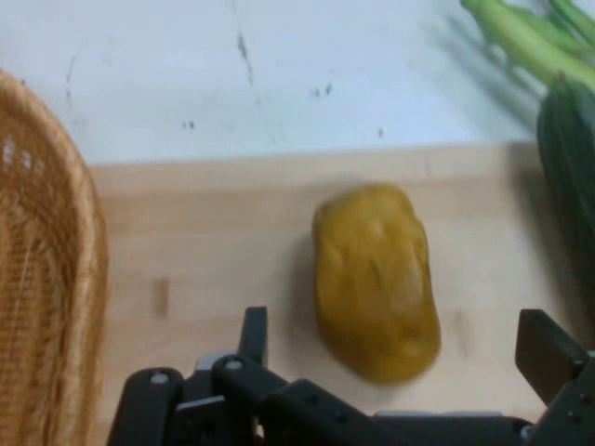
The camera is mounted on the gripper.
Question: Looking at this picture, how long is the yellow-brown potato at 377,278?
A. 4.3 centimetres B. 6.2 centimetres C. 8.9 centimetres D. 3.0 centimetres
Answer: C.

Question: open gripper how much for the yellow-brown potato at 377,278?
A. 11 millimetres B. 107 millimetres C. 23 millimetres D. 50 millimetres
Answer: D.

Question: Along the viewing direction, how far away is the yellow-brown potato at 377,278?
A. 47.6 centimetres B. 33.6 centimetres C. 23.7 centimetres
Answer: C.

